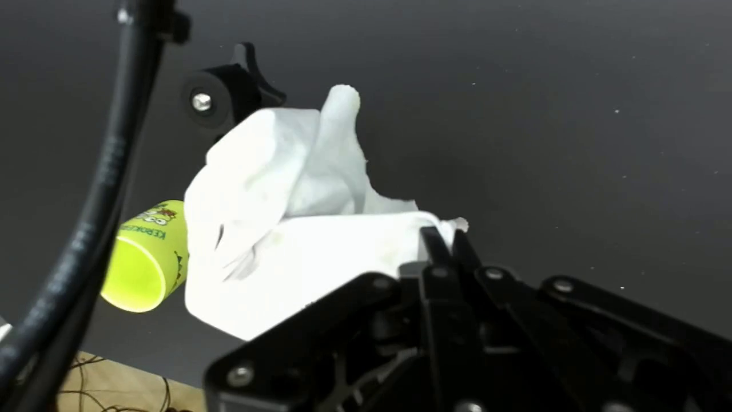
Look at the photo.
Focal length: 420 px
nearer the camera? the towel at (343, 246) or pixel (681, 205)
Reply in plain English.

The towel at (343, 246) and pixel (681, 205) differ in depth, and the closer of them is the towel at (343, 246).

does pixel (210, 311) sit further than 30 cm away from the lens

No

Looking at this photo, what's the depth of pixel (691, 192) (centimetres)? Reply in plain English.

From the viewpoint of this photo, pixel (691, 192) is 38.0 cm away.

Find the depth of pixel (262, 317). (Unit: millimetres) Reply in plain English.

Pixel (262, 317) sits 172 mm from the camera.

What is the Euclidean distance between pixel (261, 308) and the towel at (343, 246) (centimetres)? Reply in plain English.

The towel at (343, 246) lies at a distance from pixel (261, 308) of about 4.2 cm.

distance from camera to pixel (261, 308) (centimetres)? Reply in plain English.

Pixel (261, 308) has a depth from the camera of 17.2 cm.

